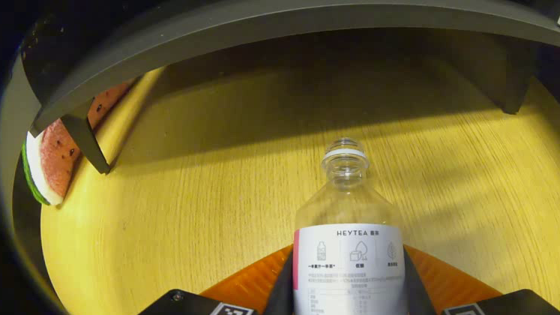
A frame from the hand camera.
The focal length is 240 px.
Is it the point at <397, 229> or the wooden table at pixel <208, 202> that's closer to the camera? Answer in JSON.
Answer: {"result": "point at <397, 229>"}
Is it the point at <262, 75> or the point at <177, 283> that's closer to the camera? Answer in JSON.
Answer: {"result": "point at <177, 283>"}
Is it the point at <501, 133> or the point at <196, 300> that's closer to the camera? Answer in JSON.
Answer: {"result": "point at <196, 300>"}
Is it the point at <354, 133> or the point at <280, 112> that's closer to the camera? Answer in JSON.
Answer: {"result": "point at <354, 133>"}
